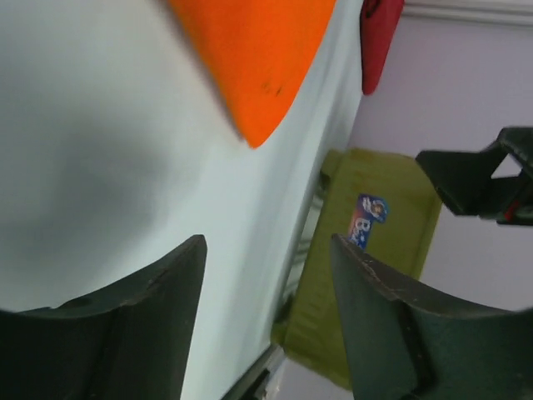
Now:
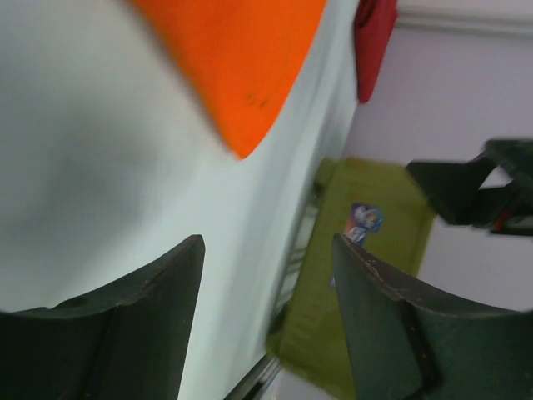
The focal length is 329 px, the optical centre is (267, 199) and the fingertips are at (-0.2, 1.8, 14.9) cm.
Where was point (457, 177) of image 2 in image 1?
[467, 166]
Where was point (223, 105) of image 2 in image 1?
[239, 93]
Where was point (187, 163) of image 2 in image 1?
[202, 153]
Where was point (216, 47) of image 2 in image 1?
[235, 34]
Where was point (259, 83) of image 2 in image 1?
[273, 71]
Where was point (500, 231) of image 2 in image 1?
[510, 221]
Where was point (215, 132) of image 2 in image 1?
[229, 120]
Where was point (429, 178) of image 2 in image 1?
[438, 168]
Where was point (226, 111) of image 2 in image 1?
[242, 99]
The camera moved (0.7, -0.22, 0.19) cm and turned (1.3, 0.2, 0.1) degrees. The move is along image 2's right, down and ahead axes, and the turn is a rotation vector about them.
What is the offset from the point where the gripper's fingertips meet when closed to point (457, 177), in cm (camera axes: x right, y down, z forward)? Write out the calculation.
In image 1: (467, 166)
Lens distortion: small
With the camera's turn undone = (467, 166) rotated by (-1.3, -0.2, -0.1) degrees = (465, 173)
Disparity in x = 465 - 457 = 8 px, too small to triangulate
Estimated depth ~ 31.3 cm
Right of the camera ~ 18.3 cm
Down from the camera ~ -2.1 cm
Offset = (right, down, depth) - fingertips = (18.3, -2.1, 31.3) - (-0.2, 1.8, 14.9) = (18.5, -3.9, 16.4) cm
If I closed now, would that point be between the fingertips? no
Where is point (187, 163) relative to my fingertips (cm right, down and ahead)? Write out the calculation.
In image 1: (202, 153)
Lens distortion: small
With the camera's turn undone = (202, 153) rotated by (-1.3, -0.2, -0.1) degrees = (201, 161)
Disparity in x = 201 - 187 = 14 px
Pixels from centre = 201 - 267 = -66 px
Depth = (focal length * move right - pixels from centre * move ahead) / disparity = (329 * 0.7 - (-66) * 0.19) / 14 = (230.3 - (-12.54)) / 14 = 242.84 / 14 = 17.3 cm
Right of the camera = (x - centre x) * depth / focal length = (187 - 267) * 17.3 / 329 = -4.2 cm
Down from the camera = (y - centre y) * depth / focal length = (163 - 199) * 17.3 / 329 = -1.9 cm
Offset = (right, down, depth) - fingertips = (-4.2, -1.9, 17.3) - (-0.2, 1.8, 14.9) = (-4.0, -3.7, 2.4) cm
If I closed now, would that point be between the fingertips? no
